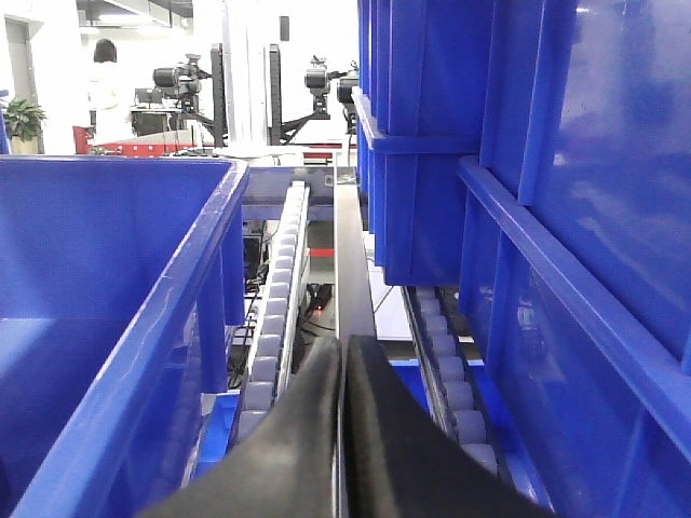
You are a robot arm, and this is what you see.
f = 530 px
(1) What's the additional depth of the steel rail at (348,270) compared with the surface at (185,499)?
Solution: The gap is 22.0 inches.
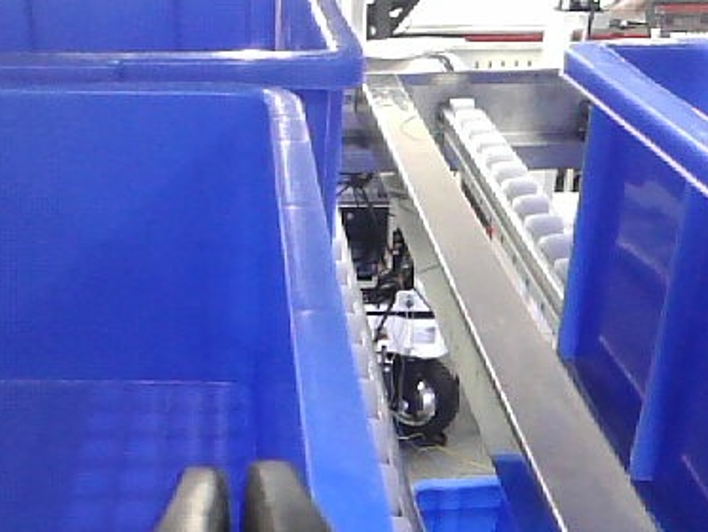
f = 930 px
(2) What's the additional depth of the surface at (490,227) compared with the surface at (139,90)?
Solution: The gap is 14.3 inches.
